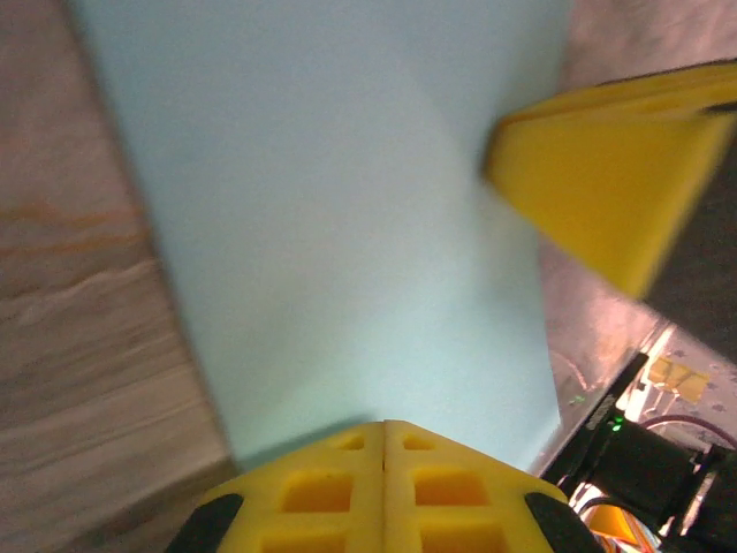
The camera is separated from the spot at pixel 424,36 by 0.073 metres.
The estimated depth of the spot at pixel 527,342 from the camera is 0.170 metres.
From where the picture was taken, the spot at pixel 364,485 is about 0.066 metres away.
